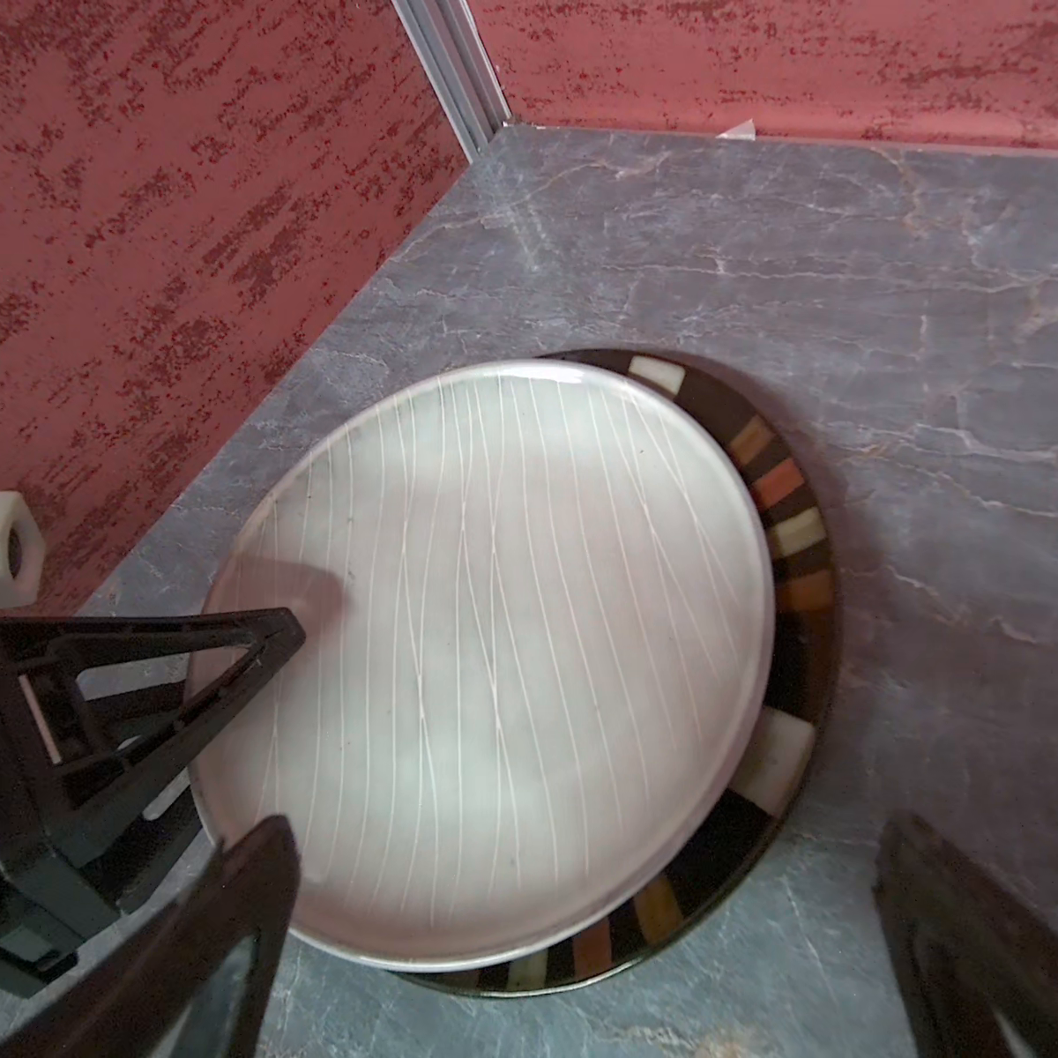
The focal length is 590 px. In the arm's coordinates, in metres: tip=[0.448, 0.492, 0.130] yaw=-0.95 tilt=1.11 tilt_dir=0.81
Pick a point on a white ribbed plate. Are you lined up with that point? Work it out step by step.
White ribbed plate: at (492, 659)
Going straight down, the gripper lands at: (688, 900)
Gap right in the picture ~ -0.066 m
Gap up in the picture ~ 0.072 m
Picture right, in the arm's axes = (cos(yaw), sin(yaw)) = (cos(-0.95), sin(-0.95)) = (0.582, -0.813)
Picture up, in the arm's axes = (-sin(yaw), cos(yaw)) = (0.813, 0.582)
Move = gap right * picture right + gap up * picture up = -0.066 * (0.582, -0.813) + 0.072 * (0.813, 0.582) = (0.020, 0.096) m
New position = tip + move = (0.448, 0.492) + (0.020, 0.096) = (0.468, 0.588) m
Length of the move = sqrt(0.020**2 + 0.096**2) = 0.098 m
Lined up (within 0.02 m)? 0.098 >= 0.02, so no
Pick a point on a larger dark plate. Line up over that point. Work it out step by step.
Larger dark plate: at (796, 558)
Going straight down, the gripper lands at: (688, 900)
Gap right in the picture ~ 0.044 m
Gap up in the picture ~ 0.089 m
Picture right, in the arm's axes = (cos(yaw), sin(yaw)) = (cos(-0.95), sin(-0.95)) = (0.582, -0.813)
Picture up, in the arm's axes = (-sin(yaw), cos(yaw)) = (0.813, 0.582)
Move = gap right * picture right + gap up * picture up = 0.044 * (0.582, -0.813) + 0.089 * (0.813, 0.582) = (0.098, 0.016) m
New position = tip + move = (0.448, 0.492) + (0.098, 0.016) = (0.546, 0.508) m
Length of the move = sqrt(0.098**2 + 0.016**2) = 0.099 m
Already lined up (within 0.02 m)? 0.099 >= 0.02, so no
